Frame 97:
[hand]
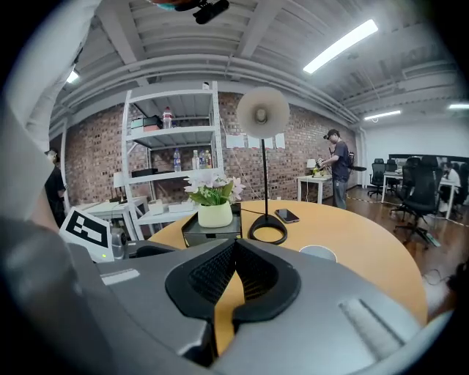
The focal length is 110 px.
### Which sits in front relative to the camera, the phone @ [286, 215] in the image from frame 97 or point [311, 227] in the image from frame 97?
Point [311, 227] in the image from frame 97.

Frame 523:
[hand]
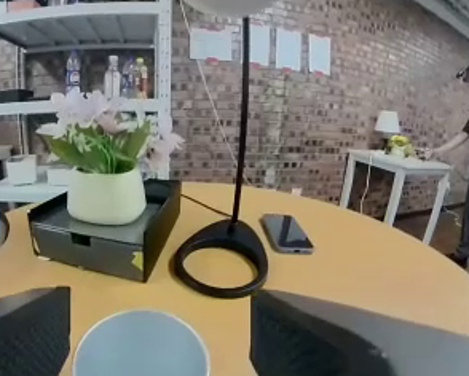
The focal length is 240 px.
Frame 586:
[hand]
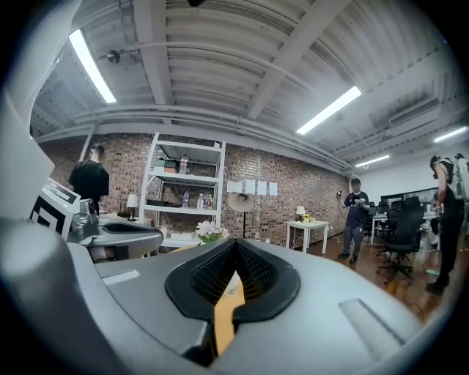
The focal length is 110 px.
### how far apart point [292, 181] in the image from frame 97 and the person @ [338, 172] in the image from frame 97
About 0.87 m.

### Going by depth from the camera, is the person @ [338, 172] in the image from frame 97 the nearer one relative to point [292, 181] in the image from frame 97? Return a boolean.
True

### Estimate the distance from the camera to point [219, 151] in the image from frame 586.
About 1.45 m.

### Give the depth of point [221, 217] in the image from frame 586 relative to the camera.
About 1.92 m.

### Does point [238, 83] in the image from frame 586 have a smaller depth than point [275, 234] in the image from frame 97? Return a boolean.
False

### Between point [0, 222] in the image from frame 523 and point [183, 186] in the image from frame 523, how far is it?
About 0.65 m.

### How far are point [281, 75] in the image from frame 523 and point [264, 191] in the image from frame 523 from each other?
About 1.28 m.

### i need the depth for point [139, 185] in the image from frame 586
About 1.57 m.

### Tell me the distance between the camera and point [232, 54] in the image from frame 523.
About 1.55 m.

